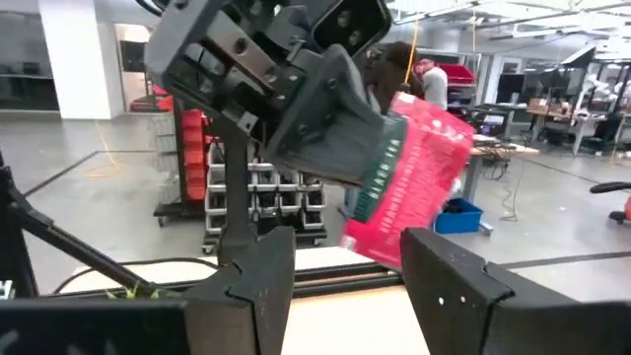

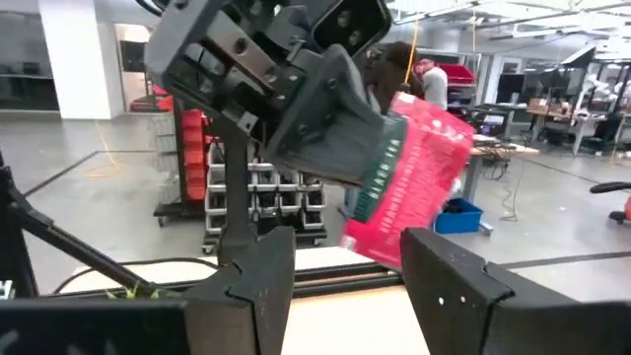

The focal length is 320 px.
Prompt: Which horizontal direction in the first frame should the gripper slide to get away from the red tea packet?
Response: Left

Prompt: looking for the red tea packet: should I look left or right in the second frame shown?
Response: Right

